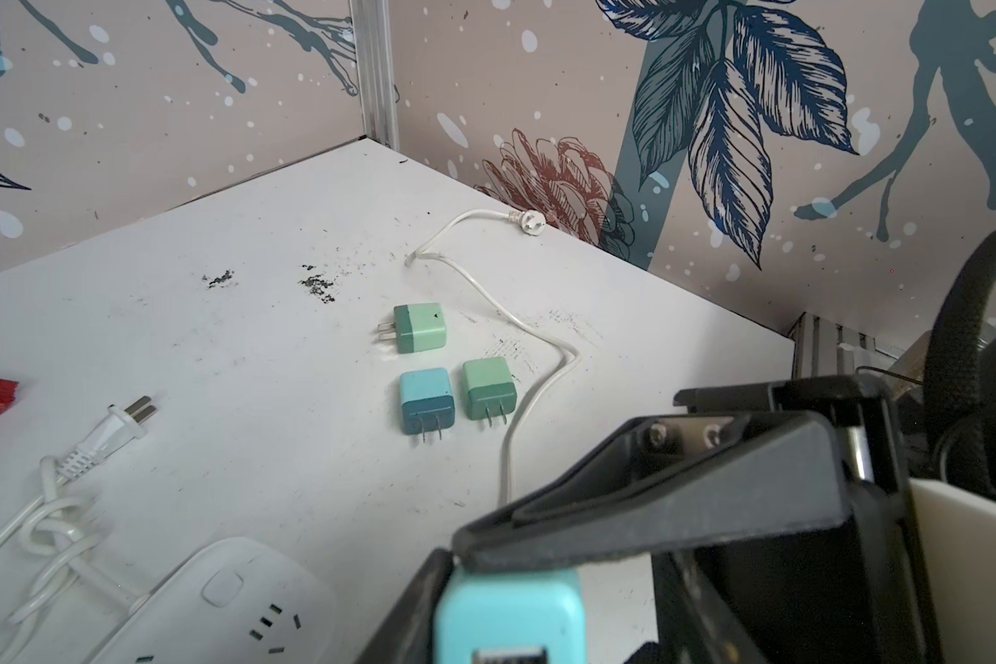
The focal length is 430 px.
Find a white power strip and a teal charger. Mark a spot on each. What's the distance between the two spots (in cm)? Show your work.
White power strip: at (220, 647), depth: about 22.2 cm
Teal charger: at (508, 621), depth: about 7.0 cm
Gap in the image plane: about 20.0 cm
Depth gap = 22.2 - 7.0 = 15.2 cm
Distance = sqrt(gap in the image plane^2 + depth gap^2) = sqrt(20.0^2 + 15.2^2) = 25.1 cm
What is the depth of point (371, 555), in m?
0.291
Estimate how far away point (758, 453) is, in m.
0.088
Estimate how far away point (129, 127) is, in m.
0.466
